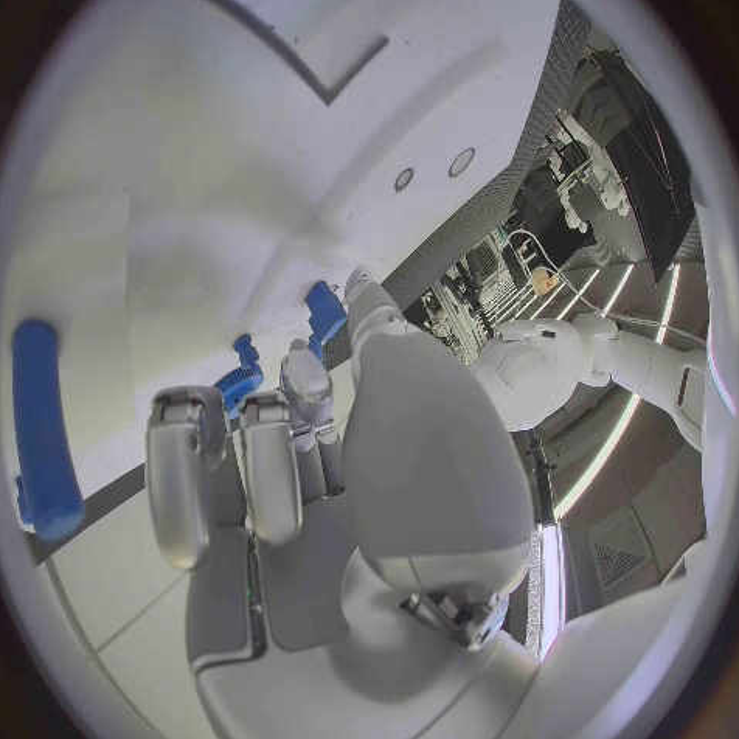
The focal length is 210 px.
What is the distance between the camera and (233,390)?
0.153 meters

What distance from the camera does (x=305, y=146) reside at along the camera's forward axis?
5.1 centimetres

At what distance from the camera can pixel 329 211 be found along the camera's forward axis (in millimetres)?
85

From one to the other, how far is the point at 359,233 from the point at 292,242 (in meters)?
0.043

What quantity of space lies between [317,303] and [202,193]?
9.5 cm

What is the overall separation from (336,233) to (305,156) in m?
0.047

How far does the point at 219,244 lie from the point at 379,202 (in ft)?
0.259

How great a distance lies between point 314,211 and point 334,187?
0.012 meters

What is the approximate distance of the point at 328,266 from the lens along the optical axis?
125 millimetres

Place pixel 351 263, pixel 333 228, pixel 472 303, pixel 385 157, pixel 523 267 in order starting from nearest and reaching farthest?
pixel 385 157 < pixel 333 228 < pixel 351 263 < pixel 472 303 < pixel 523 267

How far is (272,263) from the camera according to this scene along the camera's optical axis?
0.089 m

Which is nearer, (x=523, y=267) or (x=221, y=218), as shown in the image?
(x=221, y=218)

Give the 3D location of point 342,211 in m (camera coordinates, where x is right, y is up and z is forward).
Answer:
(-0.013, 0.060, 0.089)

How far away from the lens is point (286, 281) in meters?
0.109

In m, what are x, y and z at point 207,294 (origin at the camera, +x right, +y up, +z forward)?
(-0.071, 0.027, 0.074)

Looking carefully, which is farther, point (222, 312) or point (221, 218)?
point (222, 312)

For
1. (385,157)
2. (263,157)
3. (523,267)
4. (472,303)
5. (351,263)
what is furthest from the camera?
(523,267)

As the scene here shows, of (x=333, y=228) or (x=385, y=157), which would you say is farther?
(x=333, y=228)

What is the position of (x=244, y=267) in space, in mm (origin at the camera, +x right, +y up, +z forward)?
(-54, 36, 78)

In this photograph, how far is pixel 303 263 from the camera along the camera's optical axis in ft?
0.347

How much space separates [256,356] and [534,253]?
14.278ft

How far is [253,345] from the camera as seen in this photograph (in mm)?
143

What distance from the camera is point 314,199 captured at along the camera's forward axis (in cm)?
7.4
